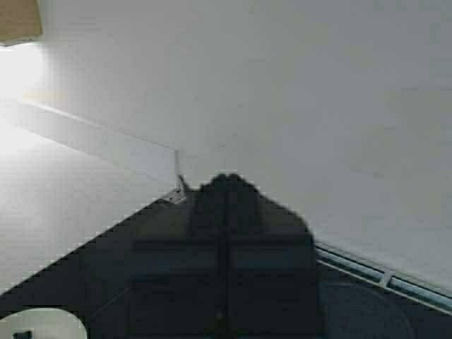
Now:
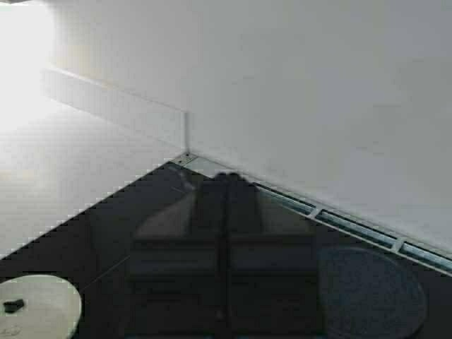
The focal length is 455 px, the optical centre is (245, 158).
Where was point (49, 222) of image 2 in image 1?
[38, 262]
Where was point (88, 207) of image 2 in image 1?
[77, 247]
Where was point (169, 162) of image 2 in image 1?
[159, 199]
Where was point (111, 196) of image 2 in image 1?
[99, 236]
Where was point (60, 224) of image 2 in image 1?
[49, 263]
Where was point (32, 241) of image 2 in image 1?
[20, 281]
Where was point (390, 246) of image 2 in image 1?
[378, 280]
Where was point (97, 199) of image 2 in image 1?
[86, 239]
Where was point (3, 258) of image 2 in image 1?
out of view
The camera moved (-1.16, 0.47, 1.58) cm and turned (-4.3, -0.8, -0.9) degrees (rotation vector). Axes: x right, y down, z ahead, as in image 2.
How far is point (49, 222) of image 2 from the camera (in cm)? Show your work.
In image 1: (38, 262)
Lens distortion: small
With the camera's turn undone = (38, 262) rotated by (4.3, 0.8, 0.9) degrees = (47, 223)
Shift in x = 47 - 49 = -2 px, too small to triangulate
Depth ≈ 81.8 cm
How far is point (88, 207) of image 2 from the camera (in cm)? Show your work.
In image 1: (77, 247)
Lens distortion: small
With the camera's turn undone = (77, 247) rotated by (4.3, 0.8, 0.9) degrees = (85, 209)
Shift in x = 85 - 88 = -3 px, too small to triangulate
Depth ≈ 86.4 cm
